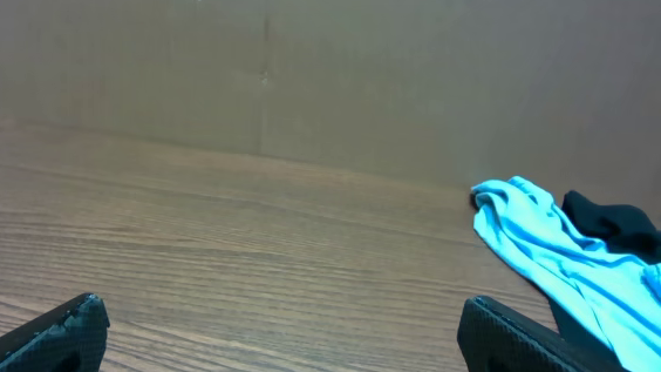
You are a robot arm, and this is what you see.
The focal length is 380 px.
How big is the gap between the gripper tips and the pale blue cloth seen at (599, 282)? Use cm.
Around 43.6 centimeters
